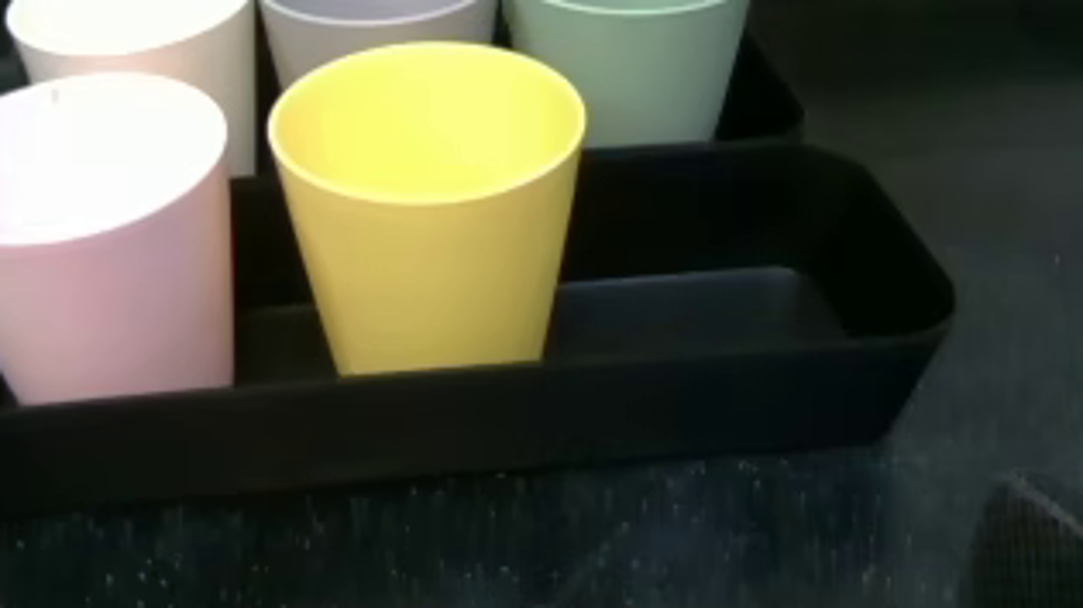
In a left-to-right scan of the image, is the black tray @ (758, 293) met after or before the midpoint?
after
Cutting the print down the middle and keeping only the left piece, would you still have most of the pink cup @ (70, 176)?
yes
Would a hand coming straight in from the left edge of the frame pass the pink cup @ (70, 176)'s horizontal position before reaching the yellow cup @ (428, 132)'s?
yes
